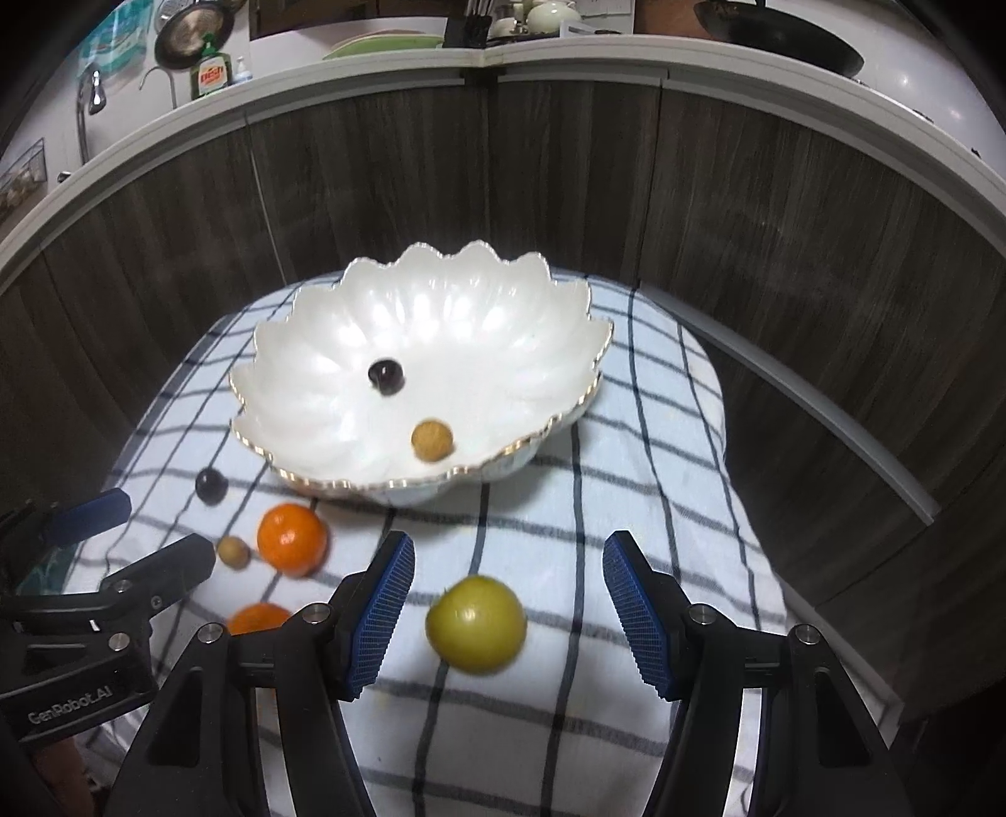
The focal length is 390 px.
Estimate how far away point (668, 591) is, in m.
0.085
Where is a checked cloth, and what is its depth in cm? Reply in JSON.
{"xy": [660, 440], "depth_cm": 26.7}
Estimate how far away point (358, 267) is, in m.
0.337
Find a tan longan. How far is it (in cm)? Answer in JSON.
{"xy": [431, 442], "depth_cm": 24.6}
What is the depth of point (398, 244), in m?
0.655
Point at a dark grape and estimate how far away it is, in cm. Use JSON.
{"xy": [385, 376], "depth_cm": 28.6}
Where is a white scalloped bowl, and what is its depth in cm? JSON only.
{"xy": [302, 378], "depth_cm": 29.5}
